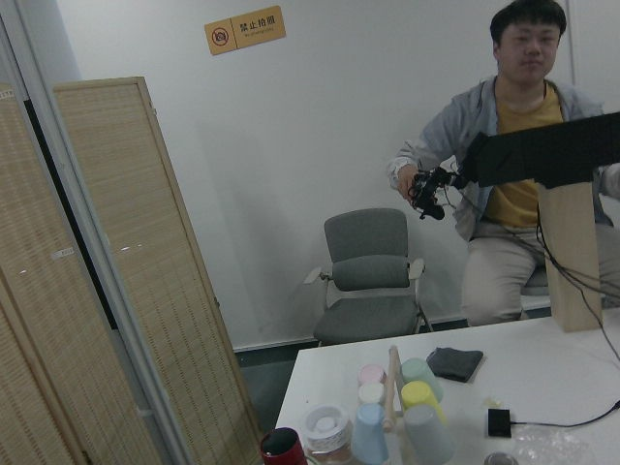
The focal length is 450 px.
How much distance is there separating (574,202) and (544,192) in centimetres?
6.5

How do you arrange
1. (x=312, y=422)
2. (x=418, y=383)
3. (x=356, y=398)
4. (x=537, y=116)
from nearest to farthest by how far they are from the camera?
(x=418, y=383), (x=312, y=422), (x=356, y=398), (x=537, y=116)

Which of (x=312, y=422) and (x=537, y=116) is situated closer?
(x=312, y=422)

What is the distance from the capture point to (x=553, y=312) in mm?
1075

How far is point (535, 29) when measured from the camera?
117.0 cm

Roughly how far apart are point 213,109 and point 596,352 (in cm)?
178.2

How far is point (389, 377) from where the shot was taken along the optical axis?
0.825 m

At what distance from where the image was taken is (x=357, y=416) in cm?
77.0

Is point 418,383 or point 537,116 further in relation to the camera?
point 537,116

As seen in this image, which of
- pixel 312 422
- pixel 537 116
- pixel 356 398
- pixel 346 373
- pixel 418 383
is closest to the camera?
pixel 418 383

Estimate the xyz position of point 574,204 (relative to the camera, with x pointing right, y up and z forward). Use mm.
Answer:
(584, 67, 994)

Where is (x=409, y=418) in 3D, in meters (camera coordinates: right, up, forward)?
(0.160, -0.297, 0.732)

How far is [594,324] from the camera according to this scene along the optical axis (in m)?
1.019

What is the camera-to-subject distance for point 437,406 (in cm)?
76.7

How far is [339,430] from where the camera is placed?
805 millimetres

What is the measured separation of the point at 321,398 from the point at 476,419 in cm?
36.0

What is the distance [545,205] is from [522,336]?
310 millimetres

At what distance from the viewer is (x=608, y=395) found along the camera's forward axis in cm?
82.6

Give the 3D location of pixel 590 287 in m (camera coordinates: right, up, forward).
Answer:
(0.629, -0.117, 1.010)

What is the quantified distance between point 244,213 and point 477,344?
4.713 feet

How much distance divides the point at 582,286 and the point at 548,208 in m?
0.192

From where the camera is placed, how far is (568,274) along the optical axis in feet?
3.349
